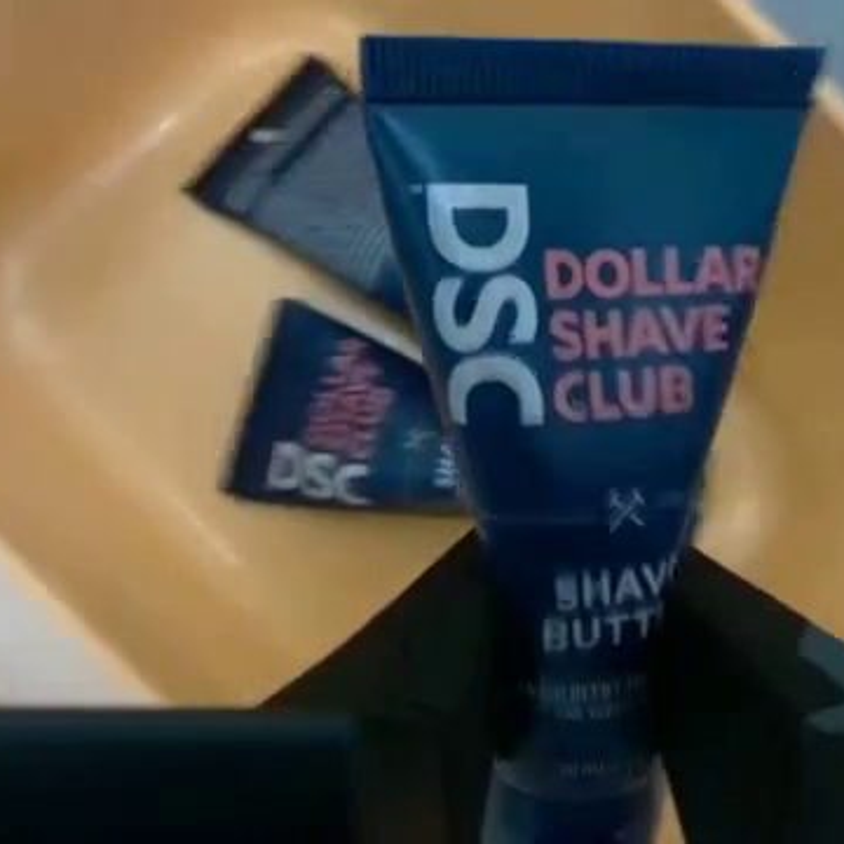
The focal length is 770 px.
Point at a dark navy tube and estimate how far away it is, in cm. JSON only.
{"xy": [343, 446], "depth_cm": 16.3}
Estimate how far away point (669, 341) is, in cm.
7.1
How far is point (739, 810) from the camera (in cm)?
6.9
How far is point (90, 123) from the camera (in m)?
0.166
